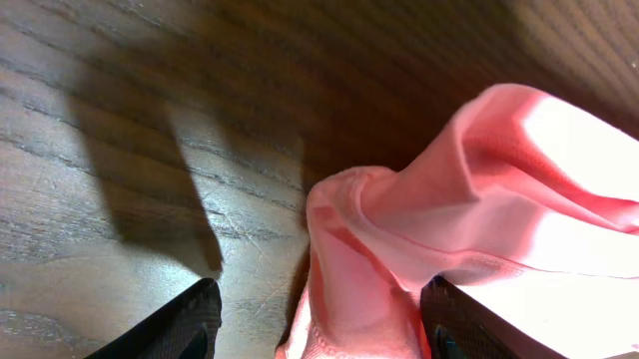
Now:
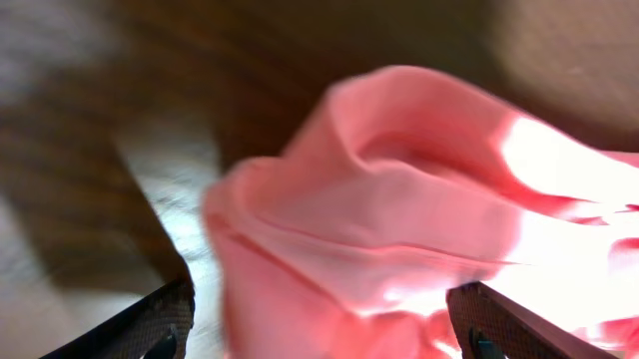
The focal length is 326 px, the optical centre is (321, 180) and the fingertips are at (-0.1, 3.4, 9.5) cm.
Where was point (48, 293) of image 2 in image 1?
[116, 253]
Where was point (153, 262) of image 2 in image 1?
[197, 235]
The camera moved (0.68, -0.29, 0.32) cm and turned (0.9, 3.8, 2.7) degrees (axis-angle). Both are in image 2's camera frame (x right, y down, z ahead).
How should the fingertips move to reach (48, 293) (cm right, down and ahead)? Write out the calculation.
Same point in image 1: (116, 253)
Lens distortion: small
Corrected for the turn = (116, 253) rotated by (-0.9, -3.8, -2.7) degrees = (88, 272)
Disparity in x = 88 - 48 = 40 px
Pixels from centre = 88 - 321 = -233 px
Depth = (focal length * move right - pixels from centre * move ahead) / disparity = (326 * 0.68 - (-233) * 0.32) / 40 = (221.68 - (-74.56)) / 40 = 296.24 / 40 = 7.4 cm
Right of the camera = (x - centre x) * depth / focal length = (48 - 321) * 7.4 / 326 = -6.2 cm
Down from the camera = (y - centre y) * depth / focal length = (293 - 180) * 7.4 / 326 = 2.6 cm
From the fingertips = (right, down, depth) - fingertips = (-6.2, 2.6, 7.4) - (-0.1, 3.4, 9.5) = (-6.1, -0.8, -2.1) cm
Between the fingers? no
